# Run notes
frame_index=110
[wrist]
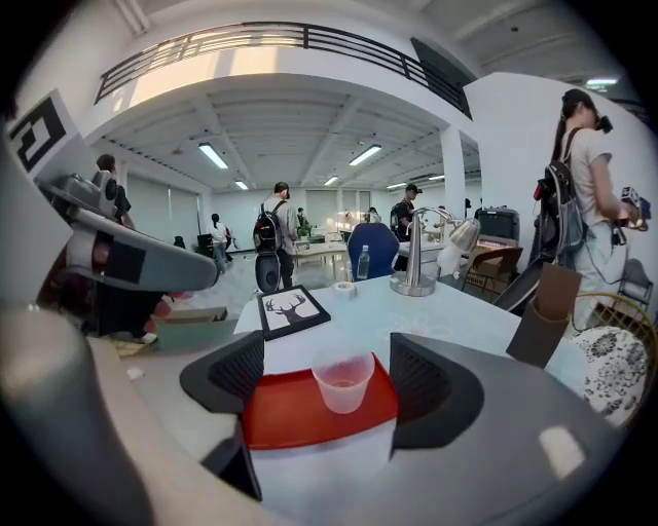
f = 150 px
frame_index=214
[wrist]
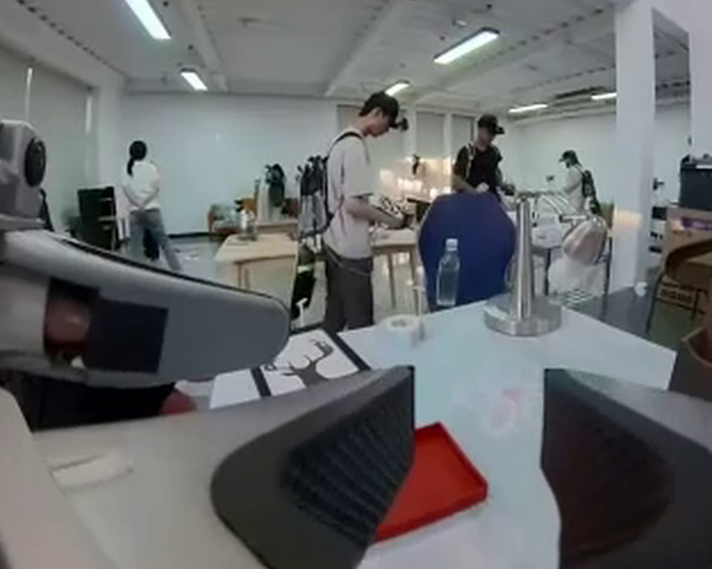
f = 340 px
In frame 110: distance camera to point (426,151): 2.92 meters
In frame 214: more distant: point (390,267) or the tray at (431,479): point (390,267)
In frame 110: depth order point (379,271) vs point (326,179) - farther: point (326,179)
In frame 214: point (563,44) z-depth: 2.56 meters
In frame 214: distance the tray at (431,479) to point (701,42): 3.63 meters
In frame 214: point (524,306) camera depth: 0.57 meters
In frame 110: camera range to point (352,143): 2.90 meters
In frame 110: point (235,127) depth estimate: 1.87 meters
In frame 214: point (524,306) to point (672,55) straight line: 4.56 meters
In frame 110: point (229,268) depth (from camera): 4.01 meters
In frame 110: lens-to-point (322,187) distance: 5.05 meters
